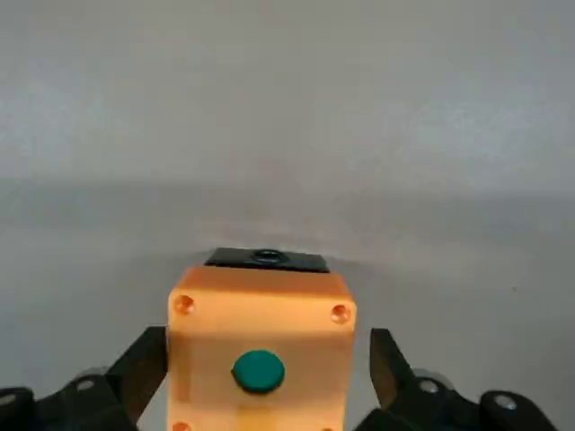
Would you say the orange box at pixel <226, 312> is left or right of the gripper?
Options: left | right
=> left
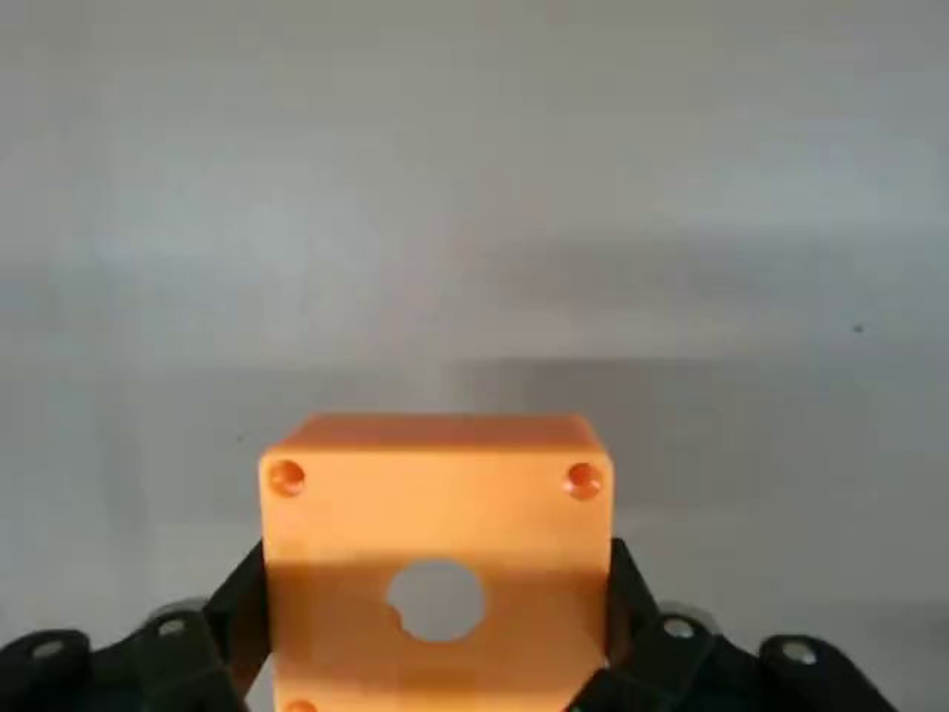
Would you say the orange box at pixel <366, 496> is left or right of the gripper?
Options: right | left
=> left
